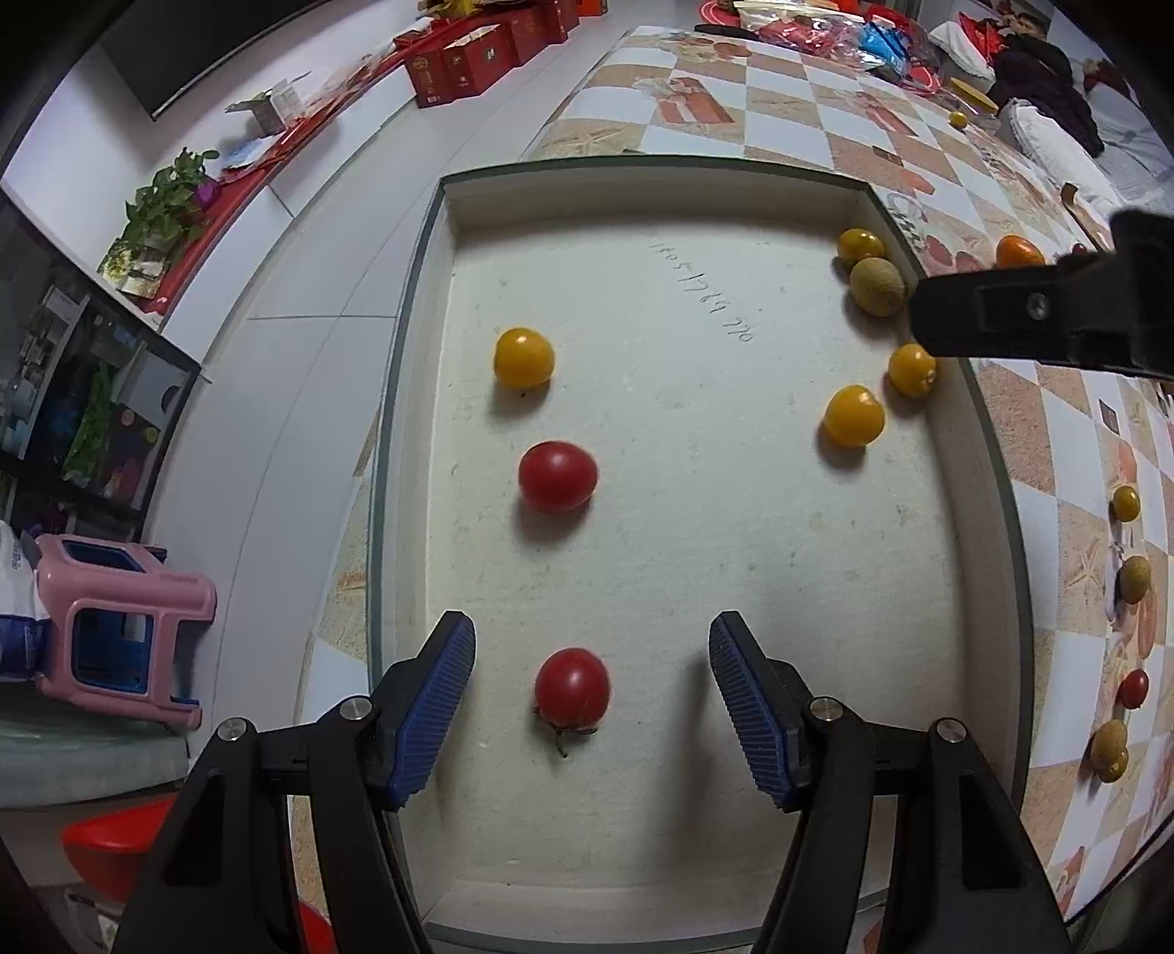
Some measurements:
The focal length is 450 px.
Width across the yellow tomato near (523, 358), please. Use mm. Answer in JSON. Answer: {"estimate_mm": 21}
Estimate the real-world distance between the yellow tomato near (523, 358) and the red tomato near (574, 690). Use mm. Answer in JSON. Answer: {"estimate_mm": 104}
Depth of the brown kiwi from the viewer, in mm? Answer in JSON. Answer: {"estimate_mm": 147}
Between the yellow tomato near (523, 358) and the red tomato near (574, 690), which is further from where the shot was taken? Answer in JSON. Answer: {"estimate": "yellow tomato"}
